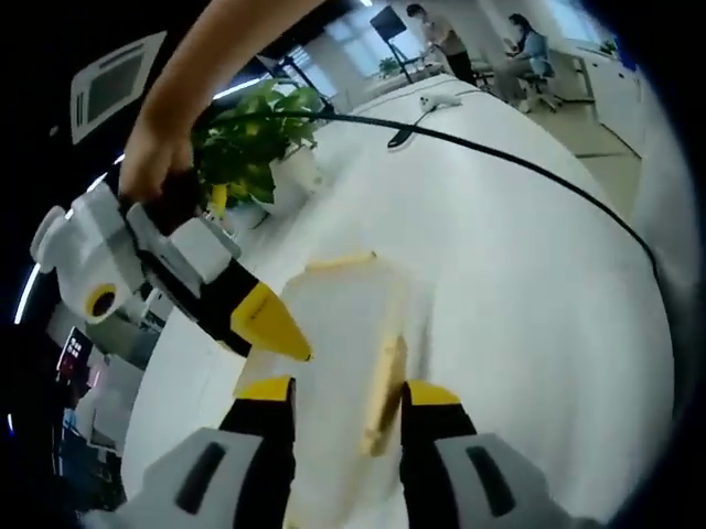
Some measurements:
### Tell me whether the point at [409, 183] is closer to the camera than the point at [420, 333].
no

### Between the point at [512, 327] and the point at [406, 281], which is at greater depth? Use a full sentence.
Between the point at [512, 327] and the point at [406, 281], the greater distance from the camera belongs to the point at [406, 281].

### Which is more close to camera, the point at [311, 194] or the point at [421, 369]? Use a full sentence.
Between the point at [311, 194] and the point at [421, 369], the one that comes first in depth is the point at [421, 369].

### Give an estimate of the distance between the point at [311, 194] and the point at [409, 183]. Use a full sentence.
The real-world distance between the point at [311, 194] and the point at [409, 183] is approximately 24.6cm.

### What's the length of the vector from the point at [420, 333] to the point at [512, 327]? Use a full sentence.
The distance separating the point at [420, 333] and the point at [512, 327] is roughly 7.5cm.

